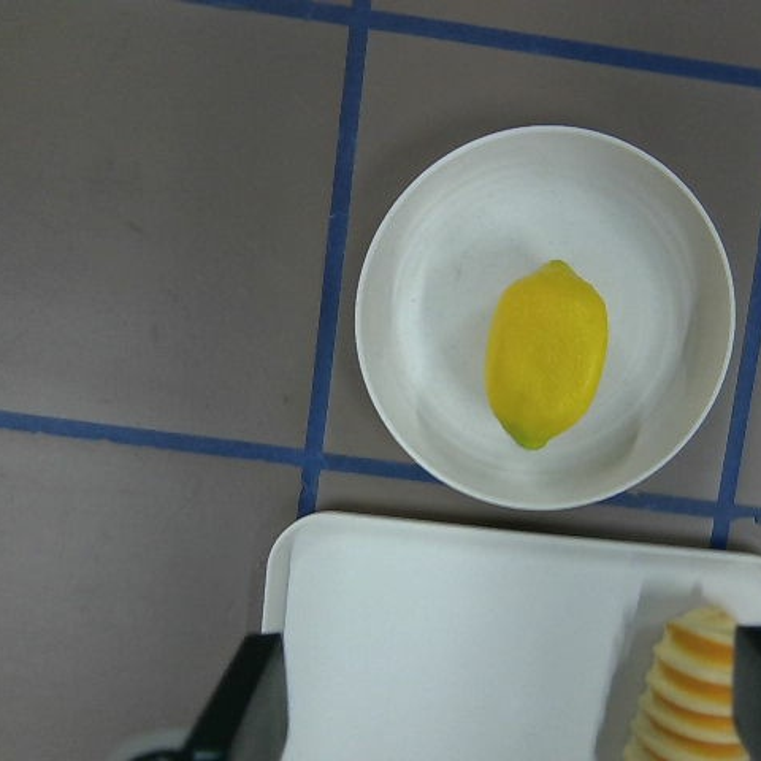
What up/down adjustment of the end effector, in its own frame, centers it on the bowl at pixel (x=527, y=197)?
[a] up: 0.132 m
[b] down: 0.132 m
a
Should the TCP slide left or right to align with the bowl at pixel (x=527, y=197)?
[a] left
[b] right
b
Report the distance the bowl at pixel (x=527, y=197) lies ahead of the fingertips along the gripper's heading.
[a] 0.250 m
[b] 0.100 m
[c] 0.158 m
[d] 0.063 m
a
